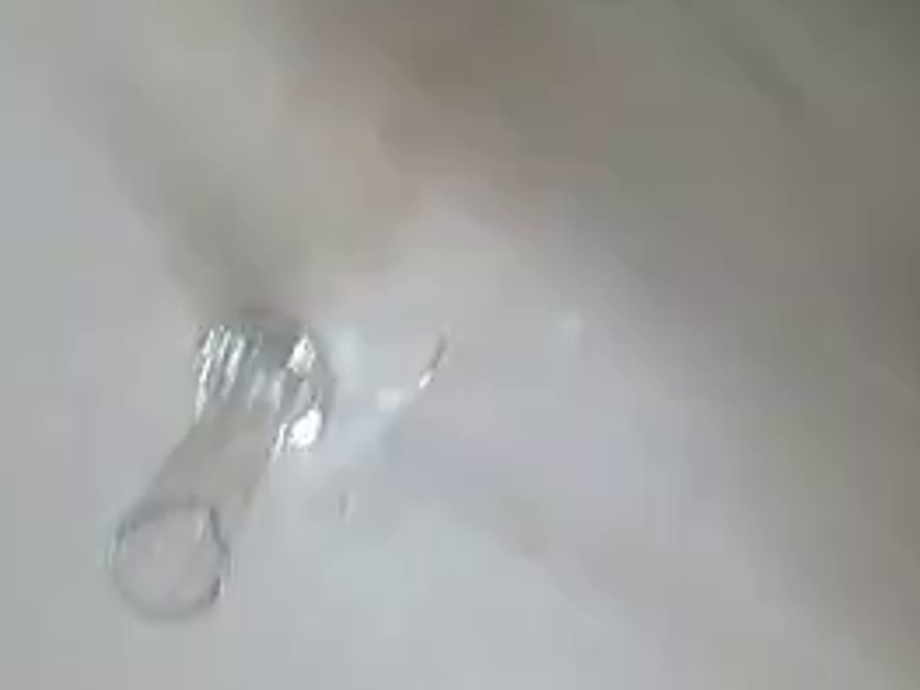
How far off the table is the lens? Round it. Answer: 59 cm.
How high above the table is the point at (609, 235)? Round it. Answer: 0 cm.
